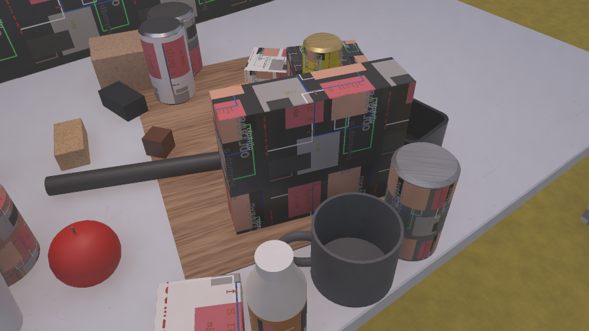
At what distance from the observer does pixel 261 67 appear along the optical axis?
2.490ft

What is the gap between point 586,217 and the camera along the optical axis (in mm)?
1699

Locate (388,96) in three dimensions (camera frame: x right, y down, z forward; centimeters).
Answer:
(9.6, -7.1, 46.2)

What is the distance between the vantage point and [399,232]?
0.445 metres

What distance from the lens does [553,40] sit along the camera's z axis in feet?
2.866

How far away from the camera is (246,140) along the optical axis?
1.446ft

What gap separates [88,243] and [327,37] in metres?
0.382

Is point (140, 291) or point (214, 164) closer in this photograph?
point (140, 291)

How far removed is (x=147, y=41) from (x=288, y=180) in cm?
32.2

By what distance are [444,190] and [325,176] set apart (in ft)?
0.450

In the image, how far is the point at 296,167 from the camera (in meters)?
0.486

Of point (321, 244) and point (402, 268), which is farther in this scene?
point (402, 268)

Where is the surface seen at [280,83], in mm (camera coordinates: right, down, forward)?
(-14, -83, 460)

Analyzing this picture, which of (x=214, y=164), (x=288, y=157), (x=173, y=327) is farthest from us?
(x=214, y=164)

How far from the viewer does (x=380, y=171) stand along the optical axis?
1.755ft

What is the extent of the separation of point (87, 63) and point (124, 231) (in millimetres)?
436

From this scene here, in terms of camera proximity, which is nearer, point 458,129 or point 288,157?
point 288,157

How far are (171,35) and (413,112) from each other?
1.183ft

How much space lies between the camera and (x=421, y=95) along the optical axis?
0.740 m

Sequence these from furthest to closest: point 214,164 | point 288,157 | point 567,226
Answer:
point 567,226 → point 214,164 → point 288,157

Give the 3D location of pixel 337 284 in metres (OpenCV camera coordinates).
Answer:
(0.042, 0.115, 0.438)

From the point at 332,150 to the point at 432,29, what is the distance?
1.821 ft

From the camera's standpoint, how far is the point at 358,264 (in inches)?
16.13
